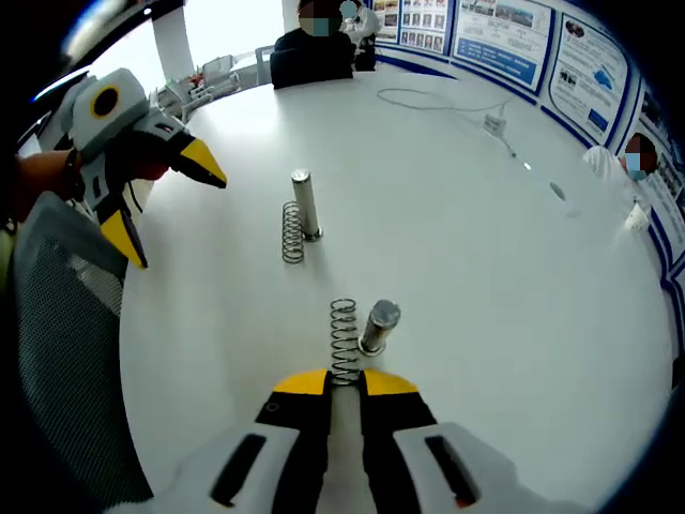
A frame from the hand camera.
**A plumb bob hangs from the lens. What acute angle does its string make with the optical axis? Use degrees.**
roughly 33°

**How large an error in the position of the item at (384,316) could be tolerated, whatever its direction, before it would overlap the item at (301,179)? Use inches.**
roughly 3.3 in

